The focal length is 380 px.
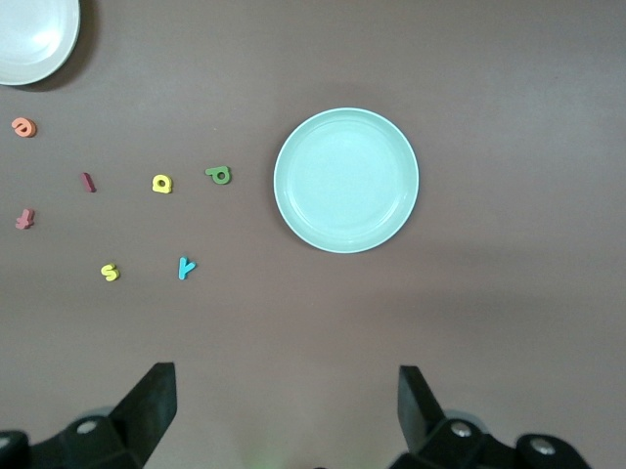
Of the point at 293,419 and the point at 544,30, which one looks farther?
the point at 293,419

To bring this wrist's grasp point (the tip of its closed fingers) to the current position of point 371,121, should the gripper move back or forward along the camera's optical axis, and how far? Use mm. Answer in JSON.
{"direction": "forward", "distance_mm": 347}

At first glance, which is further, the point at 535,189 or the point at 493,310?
the point at 493,310

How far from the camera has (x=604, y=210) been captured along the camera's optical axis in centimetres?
54.9

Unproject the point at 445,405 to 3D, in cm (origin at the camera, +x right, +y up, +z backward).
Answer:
(21.4, -27.8, -61.9)

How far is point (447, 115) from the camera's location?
523mm

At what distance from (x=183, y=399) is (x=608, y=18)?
0.83m

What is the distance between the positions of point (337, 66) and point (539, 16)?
273 mm

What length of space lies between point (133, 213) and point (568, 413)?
0.76 m

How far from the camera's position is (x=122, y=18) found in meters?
0.50

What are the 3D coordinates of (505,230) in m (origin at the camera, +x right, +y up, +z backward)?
(0.280, 0.009, -0.556)

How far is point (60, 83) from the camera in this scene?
0.52m

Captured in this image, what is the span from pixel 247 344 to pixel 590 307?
537 mm

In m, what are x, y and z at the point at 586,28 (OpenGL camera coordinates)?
(0.359, 0.275, -0.498)

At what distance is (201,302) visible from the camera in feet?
1.93

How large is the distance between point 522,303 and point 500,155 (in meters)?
0.23

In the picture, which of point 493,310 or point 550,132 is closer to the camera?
point 550,132

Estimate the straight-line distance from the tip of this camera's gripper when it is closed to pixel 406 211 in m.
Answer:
0.40

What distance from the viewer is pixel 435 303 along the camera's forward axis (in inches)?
22.91

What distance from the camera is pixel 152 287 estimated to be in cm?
58.3

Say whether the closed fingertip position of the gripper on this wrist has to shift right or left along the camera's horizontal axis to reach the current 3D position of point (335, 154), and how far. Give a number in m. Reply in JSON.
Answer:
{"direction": "right", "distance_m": 0.040}

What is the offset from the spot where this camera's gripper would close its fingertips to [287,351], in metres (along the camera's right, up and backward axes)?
(-0.034, -0.124, -0.439)

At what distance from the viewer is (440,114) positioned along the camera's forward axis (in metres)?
0.52

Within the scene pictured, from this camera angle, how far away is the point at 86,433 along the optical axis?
0.336 feet

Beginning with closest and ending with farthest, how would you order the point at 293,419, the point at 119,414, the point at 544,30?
the point at 119,414
the point at 544,30
the point at 293,419

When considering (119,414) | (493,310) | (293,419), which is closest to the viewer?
(119,414)

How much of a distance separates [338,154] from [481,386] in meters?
0.44
